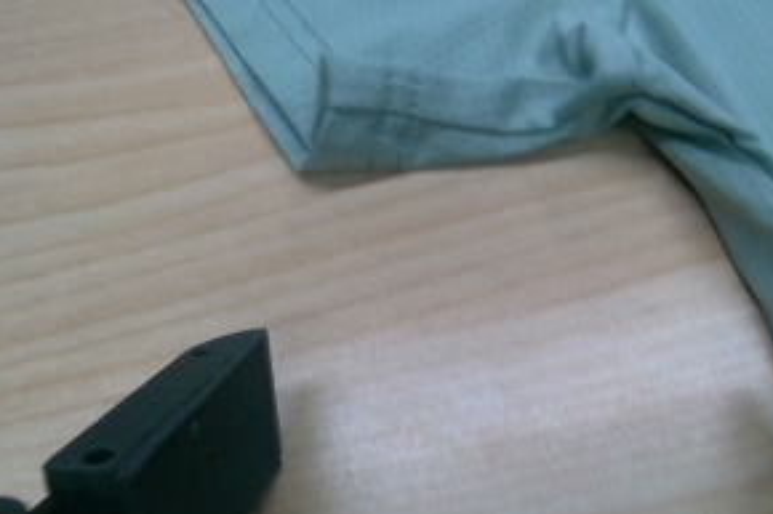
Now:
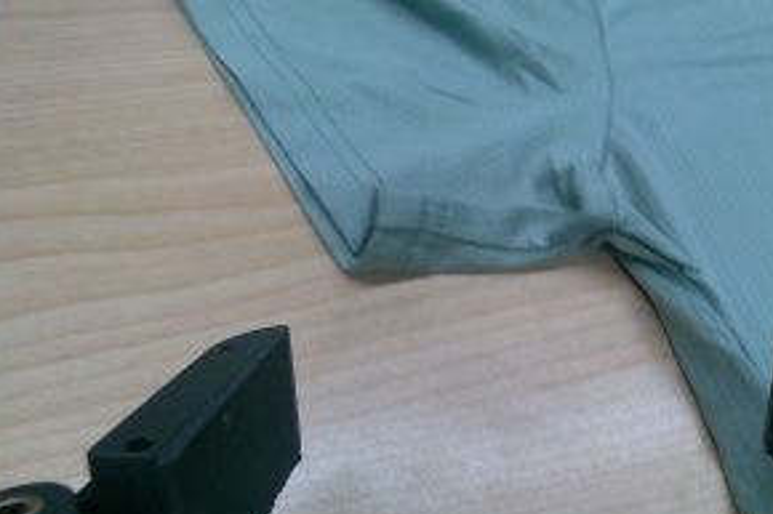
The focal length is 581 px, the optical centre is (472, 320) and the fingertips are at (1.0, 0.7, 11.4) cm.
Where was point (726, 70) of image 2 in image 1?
out of view
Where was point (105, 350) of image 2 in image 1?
[9, 283]
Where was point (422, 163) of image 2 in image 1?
[393, 37]
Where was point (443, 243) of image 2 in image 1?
[418, 128]
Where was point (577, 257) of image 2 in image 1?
[593, 139]
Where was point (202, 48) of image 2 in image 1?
out of view
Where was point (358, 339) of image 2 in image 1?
[315, 255]
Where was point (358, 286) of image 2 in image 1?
[316, 191]
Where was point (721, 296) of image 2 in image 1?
out of view
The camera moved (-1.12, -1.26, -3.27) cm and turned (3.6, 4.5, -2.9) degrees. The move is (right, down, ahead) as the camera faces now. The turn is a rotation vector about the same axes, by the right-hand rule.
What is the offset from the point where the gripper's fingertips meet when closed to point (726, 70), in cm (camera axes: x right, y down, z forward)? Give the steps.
Same point in image 1: out of view, so can't triangulate
Depth ≈ 20.9 cm
Right of the camera = (x − centre x) × depth / focal length = (726 − 472) × 20.9 / 581 = 9.1 cm
Down from the camera = (y − centre y) × depth / focal length = (70 − 320) × 20.9 / 581 = -9.0 cm
From the fingertips = (right, down, depth) − fingertips = (9.1, -9.0, 20.9) − (1.0, 0.7, 11.4) = (8.1, -9.7, 9.5) cm
Between the fingers? no
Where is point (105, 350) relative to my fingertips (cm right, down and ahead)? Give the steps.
Same point in image 1: (9, 283)
Lens distortion: small
With the camera's turn undone = (9, 283) rotated by (-3.6, -4.5, 2.9) degrees = (-67, 292)
Disparity in x = -67 − 105 = -172 px
Pixels from centre = -67 − 472 = -539 px
Depth = (focal length × move right − pixels from centre × move ahead) / disparity = (581 × (-1.12) − (-539) × (-3.27)) / (-172) = (-650.72 − 1762.53) / (-172) = -2413.25 / (-172) = 14.0 cm
Right of the camera = (x − centre x) × depth / focal length = (105 − 472) × 14.0 / 581 = -8.8 cm
Down from the camera = (y − centre y) × depth / focal length = (350 − 320) × 14.0 / 581 = 0.7 cm
From the fingertips = (right, down, depth) − fingertips = (-8.8, 0.7, 14.0) − (1.0, 0.7, 11.4) = (-9.8, 0.0, 2.6) cm
Between the fingers? no
